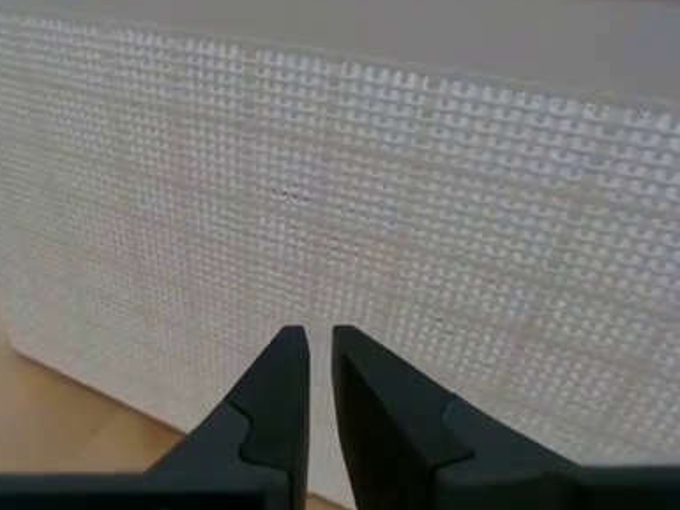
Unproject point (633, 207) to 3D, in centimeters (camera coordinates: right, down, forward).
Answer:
(7.2, -1.2, 15.2)

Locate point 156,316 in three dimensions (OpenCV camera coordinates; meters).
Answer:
(-0.081, 0.027, 0.244)

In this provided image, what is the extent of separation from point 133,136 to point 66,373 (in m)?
0.166

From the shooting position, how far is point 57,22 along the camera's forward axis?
7.18 inches

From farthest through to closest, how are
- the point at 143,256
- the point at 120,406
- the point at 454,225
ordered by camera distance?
the point at 120,406 > the point at 143,256 > the point at 454,225

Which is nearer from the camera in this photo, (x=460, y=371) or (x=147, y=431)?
(x=460, y=371)

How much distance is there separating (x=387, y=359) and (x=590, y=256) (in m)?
0.093

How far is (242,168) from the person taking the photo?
18.7cm

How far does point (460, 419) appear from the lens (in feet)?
0.234

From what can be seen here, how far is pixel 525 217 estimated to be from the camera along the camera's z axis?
0.163m

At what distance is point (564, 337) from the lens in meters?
0.177

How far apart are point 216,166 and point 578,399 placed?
0.447 ft

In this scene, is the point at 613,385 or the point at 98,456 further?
the point at 98,456

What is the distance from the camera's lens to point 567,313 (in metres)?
0.173

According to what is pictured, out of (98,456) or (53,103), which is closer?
(53,103)

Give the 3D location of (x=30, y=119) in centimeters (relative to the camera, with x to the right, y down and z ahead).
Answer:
(-12.2, -5.4, 21.0)

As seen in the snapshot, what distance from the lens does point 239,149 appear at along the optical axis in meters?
0.184

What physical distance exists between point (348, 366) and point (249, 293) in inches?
5.12

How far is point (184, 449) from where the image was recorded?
2.43 inches

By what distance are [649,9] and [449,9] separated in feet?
0.136

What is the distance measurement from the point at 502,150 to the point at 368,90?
0.039m

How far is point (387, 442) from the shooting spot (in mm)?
74

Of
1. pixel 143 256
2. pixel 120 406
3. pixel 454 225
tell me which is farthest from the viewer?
pixel 120 406
